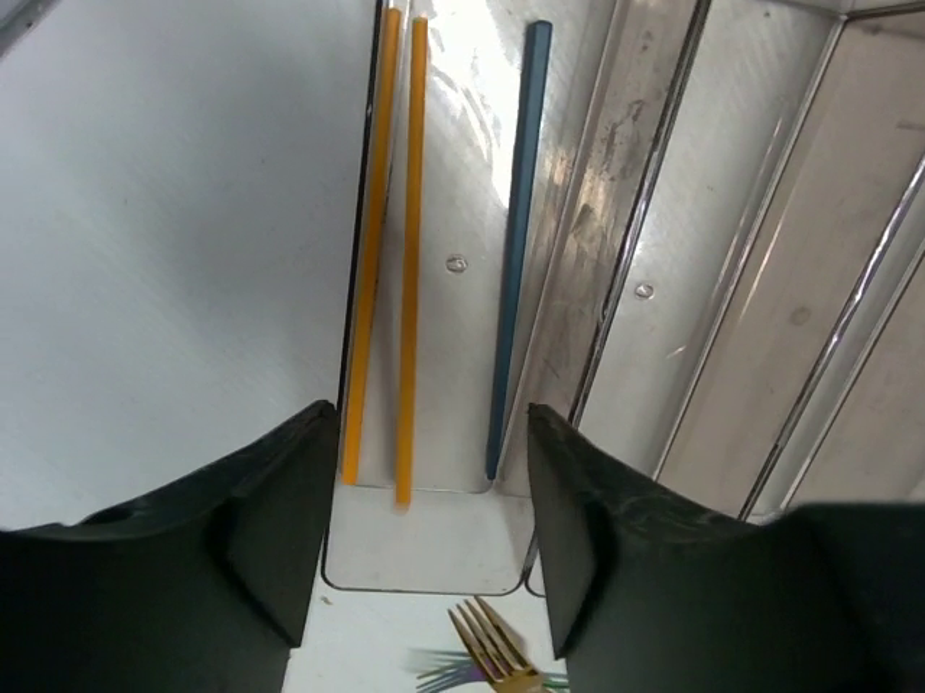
* **the gold fork from gripper fingertips:** 21.8 cm.
